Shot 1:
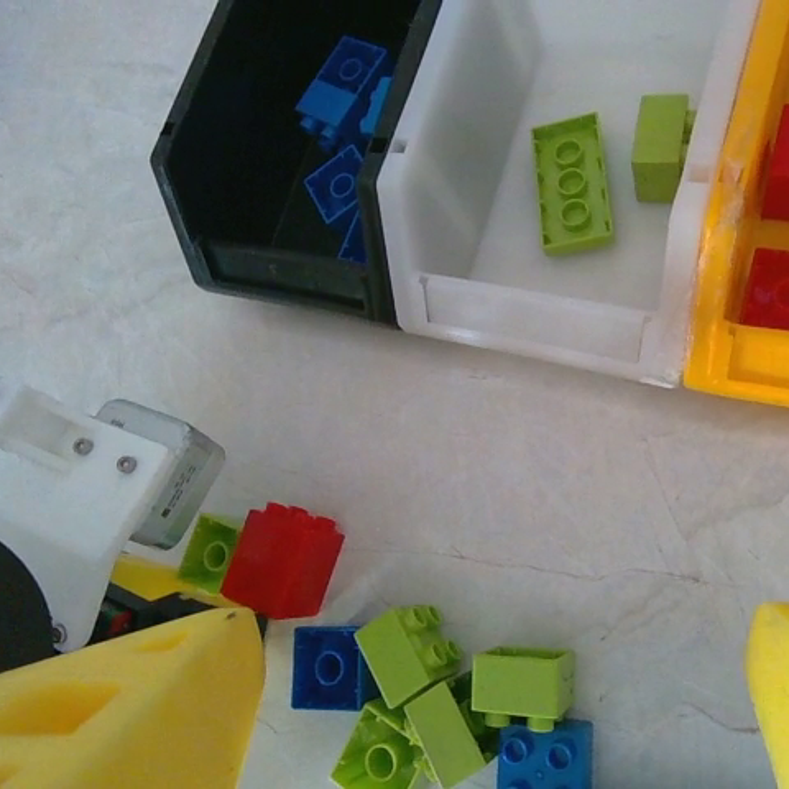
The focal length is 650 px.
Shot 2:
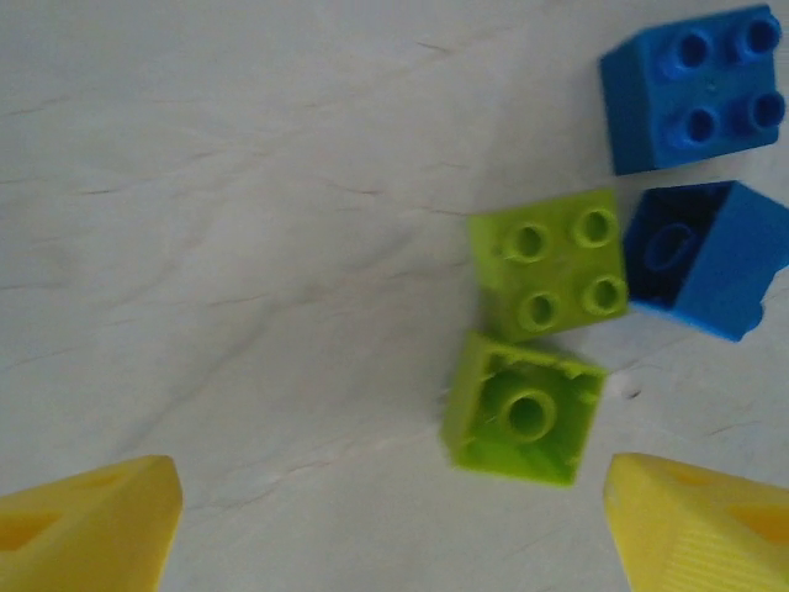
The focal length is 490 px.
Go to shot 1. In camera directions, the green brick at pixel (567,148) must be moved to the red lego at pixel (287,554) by 12.1 cm to the left, 18.1 cm down and 3.3 cm back.
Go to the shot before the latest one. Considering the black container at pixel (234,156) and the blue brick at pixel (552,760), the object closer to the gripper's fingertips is the blue brick.
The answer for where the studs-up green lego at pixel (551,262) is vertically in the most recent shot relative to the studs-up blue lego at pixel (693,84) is down.
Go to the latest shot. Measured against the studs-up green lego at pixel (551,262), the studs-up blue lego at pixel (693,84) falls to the right in the image.
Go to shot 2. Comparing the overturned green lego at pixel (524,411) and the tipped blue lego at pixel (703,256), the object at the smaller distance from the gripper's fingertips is the overturned green lego.
